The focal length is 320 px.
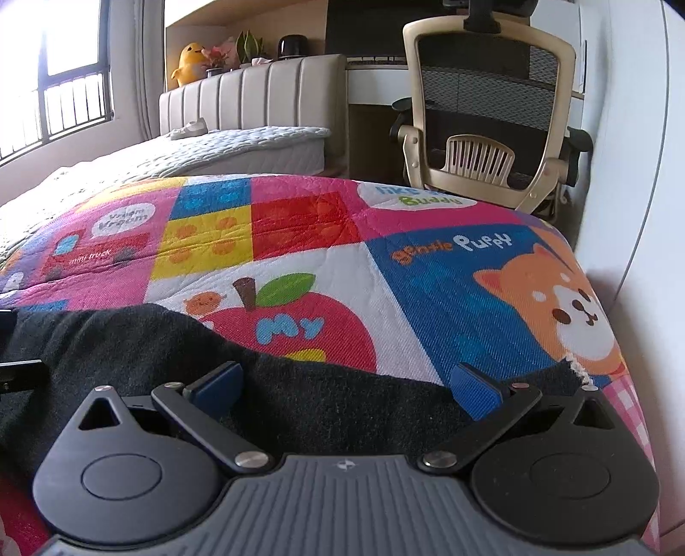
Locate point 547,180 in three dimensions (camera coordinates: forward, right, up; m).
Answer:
(0.670, 0.518, 0.281)

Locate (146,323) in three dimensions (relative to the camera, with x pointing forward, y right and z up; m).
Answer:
(0.154, -0.112, -0.019)

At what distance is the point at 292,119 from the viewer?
1219 millimetres

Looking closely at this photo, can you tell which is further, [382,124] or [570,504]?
[382,124]

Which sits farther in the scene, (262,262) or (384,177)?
(384,177)

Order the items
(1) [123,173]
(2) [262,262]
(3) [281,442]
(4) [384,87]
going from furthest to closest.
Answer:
1. (4) [384,87]
2. (1) [123,173]
3. (2) [262,262]
4. (3) [281,442]

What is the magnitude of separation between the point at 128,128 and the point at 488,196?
2.80 meters

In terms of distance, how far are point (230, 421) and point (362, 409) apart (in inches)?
2.29

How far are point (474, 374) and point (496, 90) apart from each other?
2.721ft

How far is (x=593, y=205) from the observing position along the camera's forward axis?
56.3 centimetres

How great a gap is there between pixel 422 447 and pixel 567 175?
840 mm

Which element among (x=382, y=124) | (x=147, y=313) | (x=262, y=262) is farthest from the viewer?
(x=382, y=124)

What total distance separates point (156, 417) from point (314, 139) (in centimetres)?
119.7

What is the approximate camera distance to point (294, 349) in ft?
0.61

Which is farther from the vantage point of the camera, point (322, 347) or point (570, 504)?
point (322, 347)

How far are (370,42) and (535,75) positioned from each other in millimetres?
1029

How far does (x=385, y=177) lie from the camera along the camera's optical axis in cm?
152.6

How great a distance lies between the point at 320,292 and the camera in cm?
22.2

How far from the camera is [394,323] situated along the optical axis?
0.20 m

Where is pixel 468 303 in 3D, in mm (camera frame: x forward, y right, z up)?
(209, 84, -9)

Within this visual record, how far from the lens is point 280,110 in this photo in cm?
122.0

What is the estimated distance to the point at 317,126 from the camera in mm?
1170

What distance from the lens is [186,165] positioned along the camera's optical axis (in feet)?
2.30
